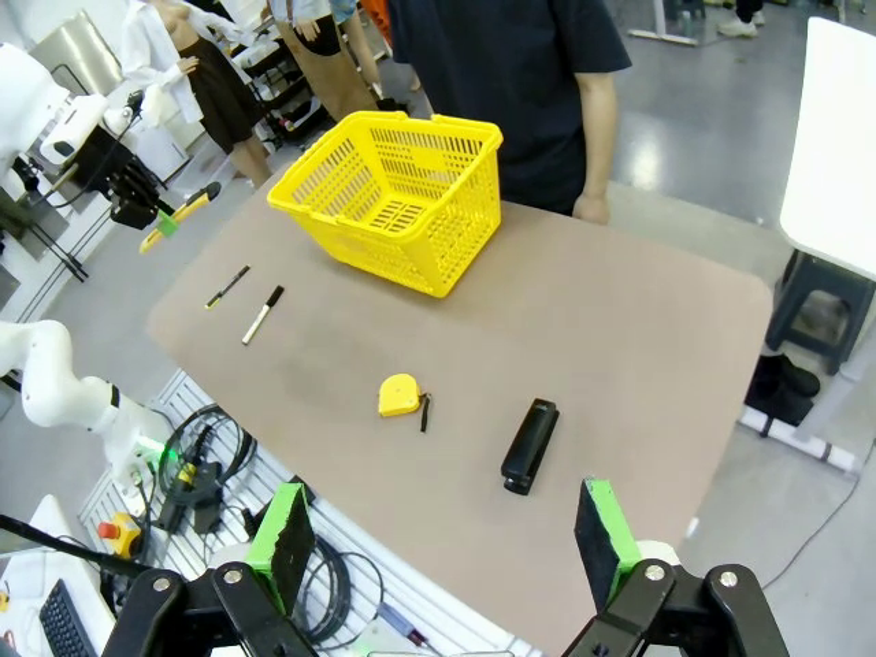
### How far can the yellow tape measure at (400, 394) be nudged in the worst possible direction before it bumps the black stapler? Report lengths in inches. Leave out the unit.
6.3

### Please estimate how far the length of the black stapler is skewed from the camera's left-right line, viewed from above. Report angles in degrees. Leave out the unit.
65

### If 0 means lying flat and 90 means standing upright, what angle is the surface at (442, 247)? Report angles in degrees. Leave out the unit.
81

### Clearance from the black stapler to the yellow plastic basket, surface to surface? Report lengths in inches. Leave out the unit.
9.1

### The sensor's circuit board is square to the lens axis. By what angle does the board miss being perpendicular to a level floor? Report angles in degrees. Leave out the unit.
51

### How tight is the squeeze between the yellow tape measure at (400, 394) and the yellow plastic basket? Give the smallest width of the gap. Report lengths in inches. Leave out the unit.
4.8

